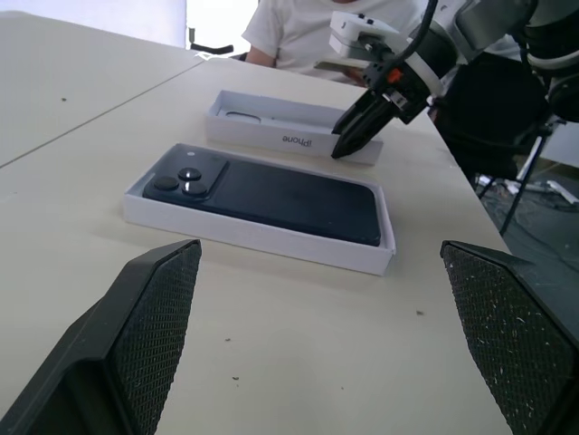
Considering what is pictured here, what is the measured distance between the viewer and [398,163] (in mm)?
418

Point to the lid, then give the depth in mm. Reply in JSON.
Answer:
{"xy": [290, 132], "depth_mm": 373}

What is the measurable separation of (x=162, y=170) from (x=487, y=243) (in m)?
0.275

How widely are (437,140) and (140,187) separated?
0.421 metres

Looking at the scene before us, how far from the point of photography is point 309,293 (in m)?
0.220

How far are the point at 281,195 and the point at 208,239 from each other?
2.39 inches

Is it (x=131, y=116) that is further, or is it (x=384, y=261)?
(x=131, y=116)

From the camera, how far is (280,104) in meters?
0.434

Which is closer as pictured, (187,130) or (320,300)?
(320,300)

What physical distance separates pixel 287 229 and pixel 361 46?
20.5 cm

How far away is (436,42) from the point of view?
1.030ft

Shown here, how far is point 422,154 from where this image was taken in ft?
1.490

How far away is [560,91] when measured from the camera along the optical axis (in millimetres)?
339

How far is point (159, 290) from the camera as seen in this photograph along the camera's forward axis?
7.4 cm

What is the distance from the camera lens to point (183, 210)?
0.747 feet

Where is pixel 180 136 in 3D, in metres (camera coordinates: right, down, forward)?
(-0.116, -0.087, 0.375)

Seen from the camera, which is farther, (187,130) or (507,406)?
(187,130)

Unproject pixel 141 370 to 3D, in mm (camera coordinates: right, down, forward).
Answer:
(-28, 28, 65)
